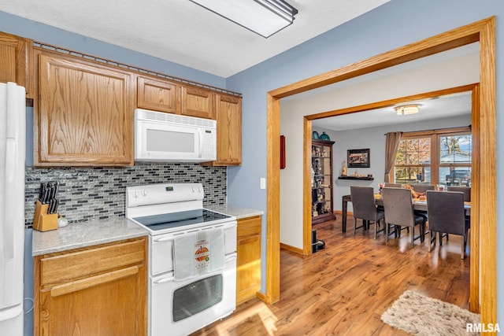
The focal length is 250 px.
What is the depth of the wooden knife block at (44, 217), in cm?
181.4
